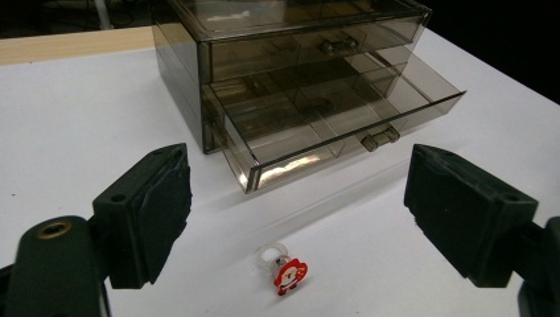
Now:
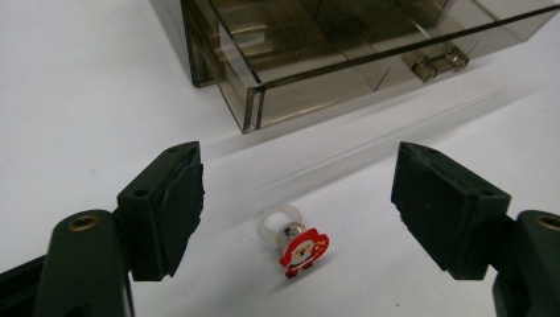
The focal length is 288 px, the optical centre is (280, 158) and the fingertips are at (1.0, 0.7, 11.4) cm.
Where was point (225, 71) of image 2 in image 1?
[227, 143]
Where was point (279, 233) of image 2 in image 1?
[272, 263]
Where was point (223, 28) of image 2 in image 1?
[228, 118]
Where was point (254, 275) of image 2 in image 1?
[255, 295]
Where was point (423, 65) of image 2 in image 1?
[368, 140]
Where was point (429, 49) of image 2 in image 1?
[372, 129]
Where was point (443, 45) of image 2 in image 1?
[383, 125]
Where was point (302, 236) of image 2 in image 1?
[289, 263]
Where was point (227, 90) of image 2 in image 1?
[230, 156]
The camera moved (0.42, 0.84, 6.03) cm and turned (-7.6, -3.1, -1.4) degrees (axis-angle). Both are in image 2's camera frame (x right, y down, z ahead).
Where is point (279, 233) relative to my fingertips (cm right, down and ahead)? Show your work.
In image 1: (272, 263)
Lens distortion: small, but the shift is too small to rely on once the turn is undone
Estimated depth: about 12.8 cm
Right of the camera = (x - centre x) * depth / focal length = (279 - 280) * 12.8 / 288 = 0.0 cm
Down from the camera = (y - centre y) * depth / focal length = (233 - 158) * 12.8 / 288 = 3.3 cm
From the fingertips = (right, down, depth) - fingertips = (0.0, 3.3, 12.8) - (1.0, 0.7, 11.4) = (-1.0, 2.6, 1.4) cm
Would the fingertips close on that exact spot? no
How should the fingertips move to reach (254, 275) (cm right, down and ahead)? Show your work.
In image 1: (255, 295)
Lens distortion: small
With the camera's turn undone = (255, 295) rotated by (7.6, 3.1, 1.4) degrees = (269, 250)
Parallax in y = 250 - 275 = -25 px
Pixels from centre = 250 - 158 = 92 px
Depth = (focal length * move down - pixels from centre * move ahead) / parallax = (288 * 0.84 - 92 * 6.03) / (-25) = (241.92 - 554.76) / (-25) = -312.84 / (-25) = 12.5 cm
Right of the camera = (x - centre x) * depth / focal length = (254 - 280) * 12.5 / 288 = -1.1 cm
Down from the camera = (y - centre y) * depth / focal length = (275 - 158) * 12.5 / 288 = 5.1 cm
From the fingertips = (right, down, depth) - fingertips = (-1.1, 5.1, 12.5) - (1.0, 0.7, 11.4) = (-2.1, 4.4, 1.1) cm
Would the fingertips close on that exact spot? no
